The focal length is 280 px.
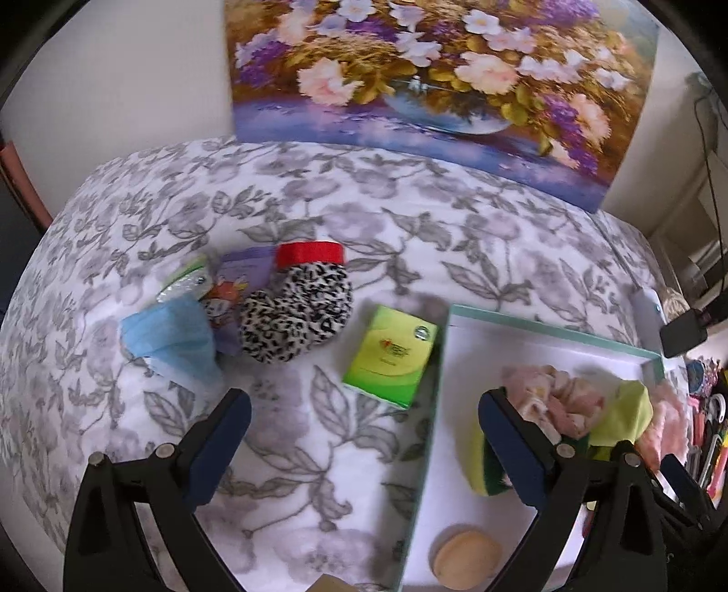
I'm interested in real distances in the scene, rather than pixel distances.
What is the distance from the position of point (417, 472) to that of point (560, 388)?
0.113 metres

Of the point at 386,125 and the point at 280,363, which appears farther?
the point at 386,125

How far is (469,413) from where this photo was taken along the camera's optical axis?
18.6cm

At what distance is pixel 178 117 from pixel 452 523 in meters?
0.698

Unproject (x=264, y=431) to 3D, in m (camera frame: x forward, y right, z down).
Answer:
(0.179, -0.071, 0.085)

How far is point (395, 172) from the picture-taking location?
1.023 ft

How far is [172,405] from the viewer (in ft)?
0.591

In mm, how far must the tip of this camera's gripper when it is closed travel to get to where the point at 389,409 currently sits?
72

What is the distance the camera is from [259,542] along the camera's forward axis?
139mm

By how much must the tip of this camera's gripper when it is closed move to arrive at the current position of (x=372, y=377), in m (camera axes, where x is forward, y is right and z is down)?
(0.048, 0.006, 0.007)

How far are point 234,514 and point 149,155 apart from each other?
0.603 m

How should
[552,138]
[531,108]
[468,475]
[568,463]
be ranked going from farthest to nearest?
[552,138]
[531,108]
[468,475]
[568,463]

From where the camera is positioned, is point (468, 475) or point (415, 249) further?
point (415, 249)

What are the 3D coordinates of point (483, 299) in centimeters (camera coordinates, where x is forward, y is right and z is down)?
(23.4, 10.8, -1.2)

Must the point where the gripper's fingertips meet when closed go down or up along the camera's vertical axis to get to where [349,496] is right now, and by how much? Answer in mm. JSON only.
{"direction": "down", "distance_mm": 90}

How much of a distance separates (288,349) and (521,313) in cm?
20.4

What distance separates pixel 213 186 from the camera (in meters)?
0.301

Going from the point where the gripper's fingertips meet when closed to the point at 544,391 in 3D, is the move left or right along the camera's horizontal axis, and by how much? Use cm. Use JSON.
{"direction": "right", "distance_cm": 11.0}

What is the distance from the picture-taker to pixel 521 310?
231 mm

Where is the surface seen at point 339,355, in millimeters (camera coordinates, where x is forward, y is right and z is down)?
(208, -18, 32)

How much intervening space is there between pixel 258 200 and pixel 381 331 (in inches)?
8.44

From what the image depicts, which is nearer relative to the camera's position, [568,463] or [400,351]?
[568,463]

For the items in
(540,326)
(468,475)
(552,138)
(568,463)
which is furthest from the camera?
(552,138)

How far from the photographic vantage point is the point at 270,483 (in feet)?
0.530

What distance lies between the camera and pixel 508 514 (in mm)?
148

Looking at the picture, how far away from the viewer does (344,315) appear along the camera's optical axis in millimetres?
208

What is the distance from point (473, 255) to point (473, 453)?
0.181 meters
